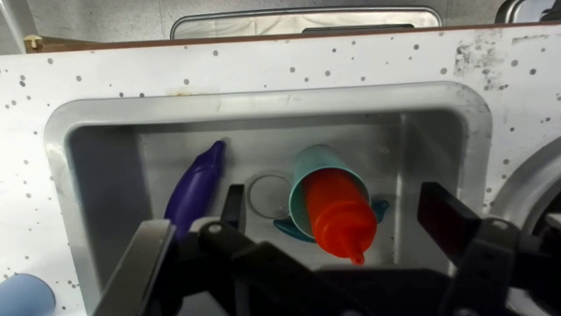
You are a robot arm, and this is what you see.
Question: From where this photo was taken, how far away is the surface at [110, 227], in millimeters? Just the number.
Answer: 232

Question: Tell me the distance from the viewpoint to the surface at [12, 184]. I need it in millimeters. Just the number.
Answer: 206

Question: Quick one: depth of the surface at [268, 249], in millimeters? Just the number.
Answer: 95

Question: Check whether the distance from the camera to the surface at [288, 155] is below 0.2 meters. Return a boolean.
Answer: False

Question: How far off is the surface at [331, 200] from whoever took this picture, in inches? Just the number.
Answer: 7.1

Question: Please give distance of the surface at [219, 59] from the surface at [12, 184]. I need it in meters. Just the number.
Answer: 0.158

